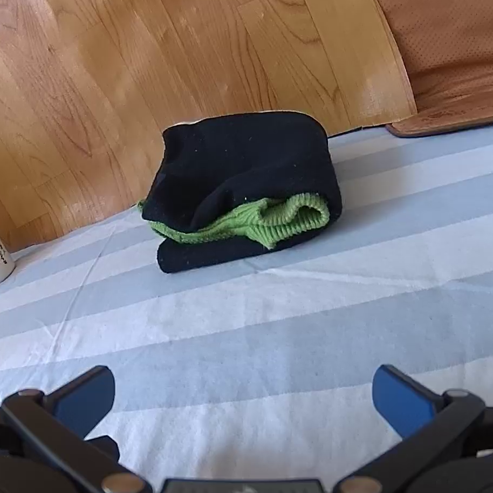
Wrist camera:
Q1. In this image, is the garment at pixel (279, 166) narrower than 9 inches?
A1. yes

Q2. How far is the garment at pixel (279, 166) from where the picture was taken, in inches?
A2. 12.8 inches

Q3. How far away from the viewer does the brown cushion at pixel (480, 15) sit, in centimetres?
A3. 39.5 centimetres

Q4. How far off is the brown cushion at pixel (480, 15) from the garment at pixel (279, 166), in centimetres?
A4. 40.6 centimetres

